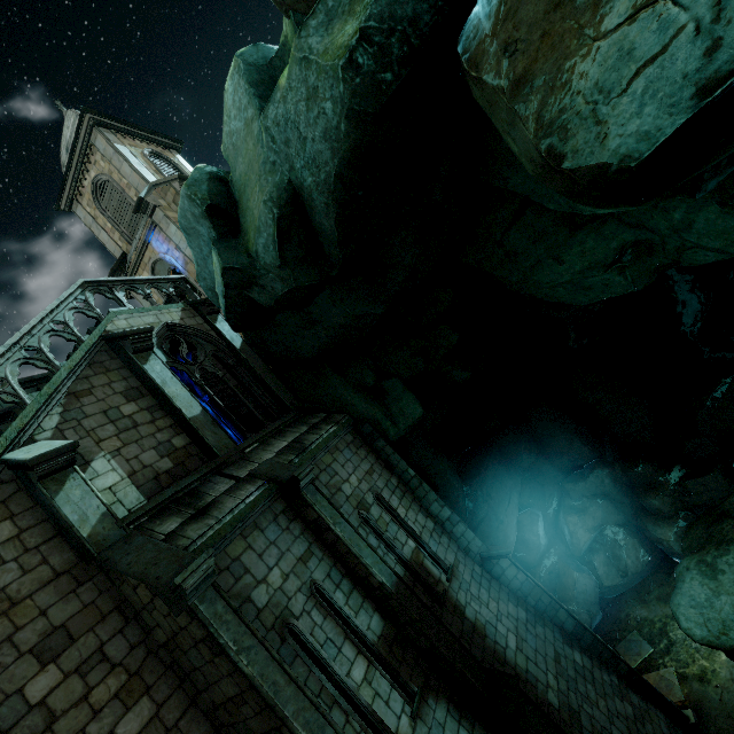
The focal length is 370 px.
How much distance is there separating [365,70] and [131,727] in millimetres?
9953

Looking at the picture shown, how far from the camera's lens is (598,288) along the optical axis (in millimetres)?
9172

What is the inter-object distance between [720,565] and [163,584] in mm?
11645

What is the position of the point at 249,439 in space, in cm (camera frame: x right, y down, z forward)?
(-317, 196, 990)

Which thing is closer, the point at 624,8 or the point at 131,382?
the point at 624,8

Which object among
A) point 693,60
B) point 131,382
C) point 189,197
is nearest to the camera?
point 693,60

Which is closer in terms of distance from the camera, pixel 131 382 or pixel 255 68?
pixel 255 68

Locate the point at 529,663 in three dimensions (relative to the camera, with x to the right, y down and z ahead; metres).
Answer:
(4.27, 7.81, 9.66)

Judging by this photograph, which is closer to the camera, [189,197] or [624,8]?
[624,8]

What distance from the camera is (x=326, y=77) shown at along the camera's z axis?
511cm

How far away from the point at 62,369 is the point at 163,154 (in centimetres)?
1799

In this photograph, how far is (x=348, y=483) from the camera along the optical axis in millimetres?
10297

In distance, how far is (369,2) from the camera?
4.67 metres

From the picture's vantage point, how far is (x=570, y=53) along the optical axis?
3.54 metres

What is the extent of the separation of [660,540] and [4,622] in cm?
2110

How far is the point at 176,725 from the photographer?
227 inches

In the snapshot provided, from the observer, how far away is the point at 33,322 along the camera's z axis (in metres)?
8.55

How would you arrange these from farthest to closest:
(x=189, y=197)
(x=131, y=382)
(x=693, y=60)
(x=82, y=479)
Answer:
(x=131, y=382) → (x=189, y=197) → (x=82, y=479) → (x=693, y=60)

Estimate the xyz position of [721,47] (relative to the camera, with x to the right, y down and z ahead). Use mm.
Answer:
(2960, -2664, 3061)

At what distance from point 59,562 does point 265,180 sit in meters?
7.64

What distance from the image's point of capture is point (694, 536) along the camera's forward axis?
32.6 ft

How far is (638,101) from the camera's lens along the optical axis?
3.44 m

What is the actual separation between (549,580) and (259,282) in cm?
1825
